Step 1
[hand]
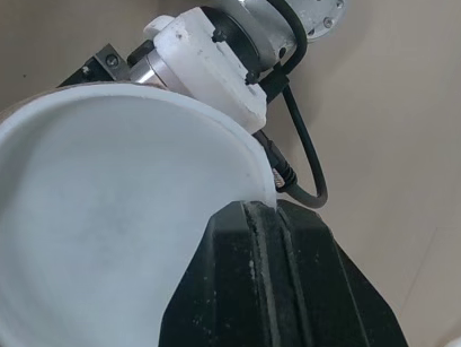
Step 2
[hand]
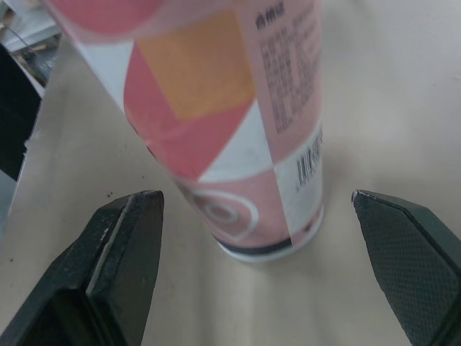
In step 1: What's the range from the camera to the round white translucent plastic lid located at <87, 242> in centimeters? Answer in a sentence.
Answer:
It's roughly 10.5 centimeters from the lens.
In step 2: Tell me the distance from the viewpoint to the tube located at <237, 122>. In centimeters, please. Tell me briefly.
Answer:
Around 6.9 centimeters.
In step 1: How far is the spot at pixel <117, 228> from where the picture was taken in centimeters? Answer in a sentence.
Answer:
Its depth is about 10.7 centimeters.
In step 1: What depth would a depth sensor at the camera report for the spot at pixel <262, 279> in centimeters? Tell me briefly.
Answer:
About 6.5 centimeters.
